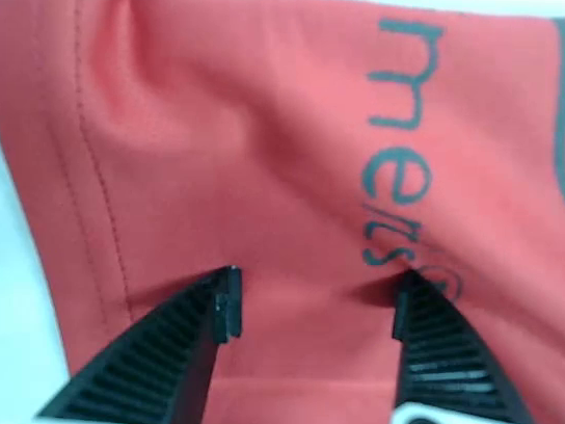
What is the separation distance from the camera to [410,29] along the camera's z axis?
0.096 meters

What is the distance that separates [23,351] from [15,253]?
0.030 meters

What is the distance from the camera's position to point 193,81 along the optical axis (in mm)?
98

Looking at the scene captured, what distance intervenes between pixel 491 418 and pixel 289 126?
0.211ft

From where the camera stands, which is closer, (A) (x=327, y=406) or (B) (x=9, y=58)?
(B) (x=9, y=58)

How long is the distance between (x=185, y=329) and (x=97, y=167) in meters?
0.041

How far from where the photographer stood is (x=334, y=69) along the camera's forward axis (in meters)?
0.098

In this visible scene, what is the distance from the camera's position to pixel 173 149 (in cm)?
10.1

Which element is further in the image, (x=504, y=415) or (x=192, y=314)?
(x=192, y=314)

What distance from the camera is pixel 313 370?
13.8 centimetres

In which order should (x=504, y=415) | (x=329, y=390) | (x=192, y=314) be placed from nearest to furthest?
(x=504, y=415) < (x=192, y=314) < (x=329, y=390)

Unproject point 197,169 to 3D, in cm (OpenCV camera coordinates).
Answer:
(-1.9, -1.0, 10.5)

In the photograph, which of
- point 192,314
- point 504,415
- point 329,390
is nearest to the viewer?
point 504,415

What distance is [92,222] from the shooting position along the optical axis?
109 millimetres

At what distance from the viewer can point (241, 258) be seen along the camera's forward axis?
11.9 centimetres

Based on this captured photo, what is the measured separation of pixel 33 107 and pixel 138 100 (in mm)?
22

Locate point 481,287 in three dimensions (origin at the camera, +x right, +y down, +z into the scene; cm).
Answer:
(4.8, 1.8, 11.7)

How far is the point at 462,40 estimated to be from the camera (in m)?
0.097

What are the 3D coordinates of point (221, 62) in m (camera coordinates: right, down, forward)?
(-0.012, -0.030, 0.095)

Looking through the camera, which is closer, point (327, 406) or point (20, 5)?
point (20, 5)

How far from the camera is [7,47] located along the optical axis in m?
0.091
